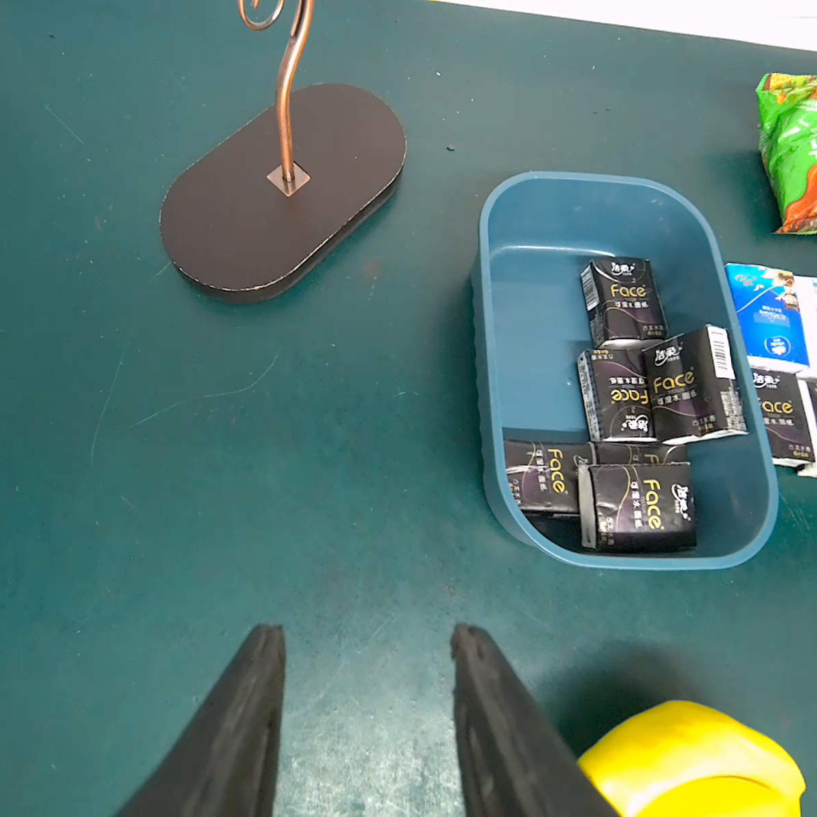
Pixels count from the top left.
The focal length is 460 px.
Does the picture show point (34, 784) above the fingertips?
No.
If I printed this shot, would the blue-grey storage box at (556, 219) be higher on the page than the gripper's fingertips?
Yes.
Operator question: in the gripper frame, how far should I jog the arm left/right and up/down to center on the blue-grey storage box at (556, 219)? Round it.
Right: 0.14m / up: 0.04m.
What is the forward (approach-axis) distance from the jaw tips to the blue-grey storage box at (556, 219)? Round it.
0.30m.
